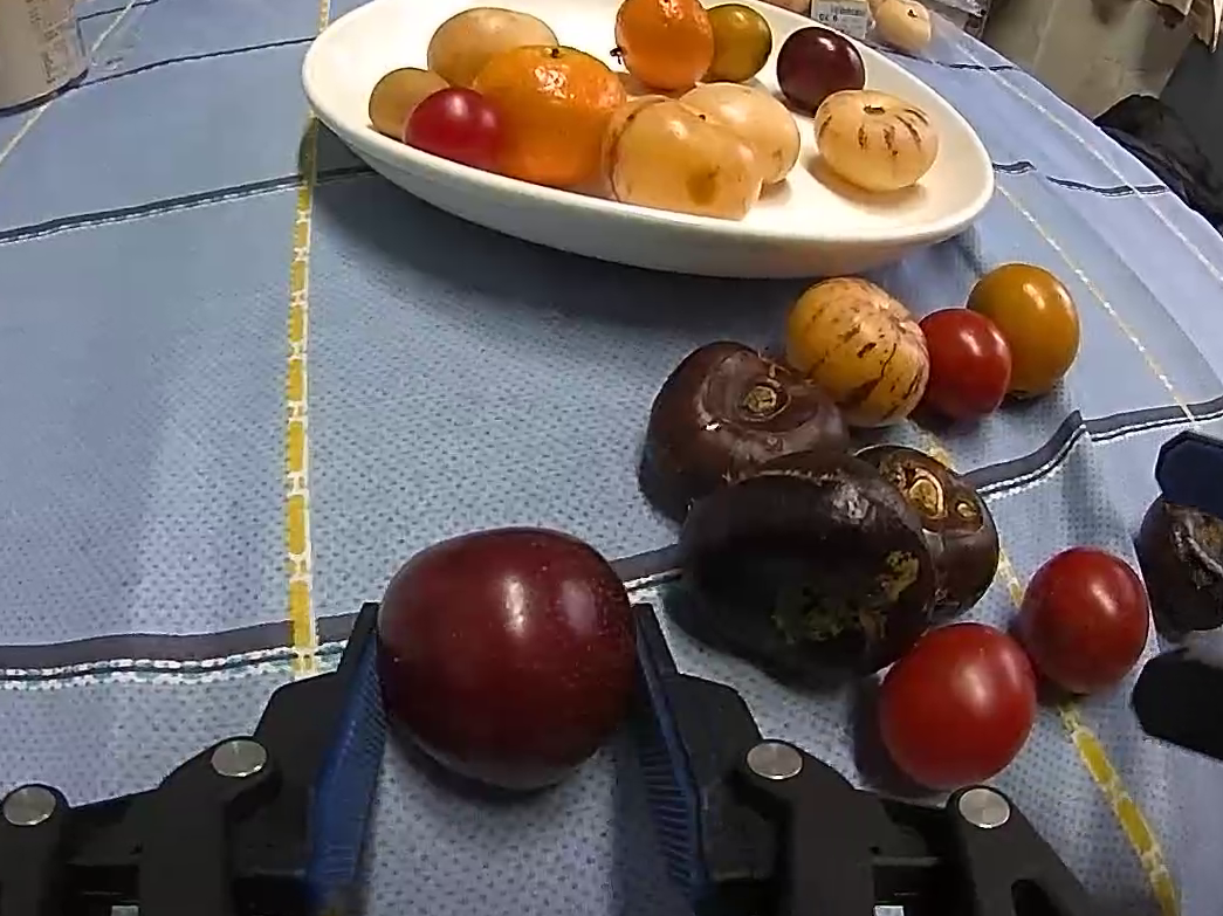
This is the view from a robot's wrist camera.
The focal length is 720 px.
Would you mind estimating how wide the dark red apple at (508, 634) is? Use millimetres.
37
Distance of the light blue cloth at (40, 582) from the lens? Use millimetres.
130
